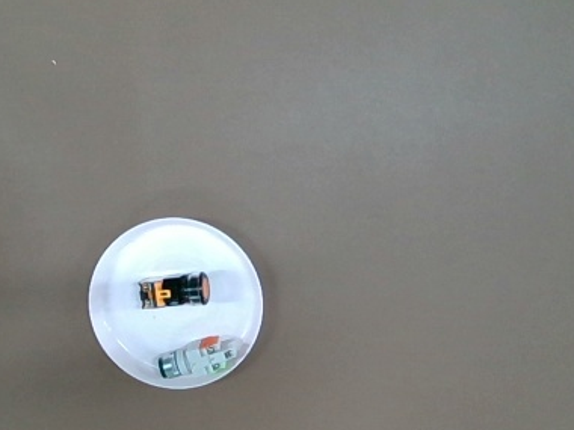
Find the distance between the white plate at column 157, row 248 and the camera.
24.4 inches
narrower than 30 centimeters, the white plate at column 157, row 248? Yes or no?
yes
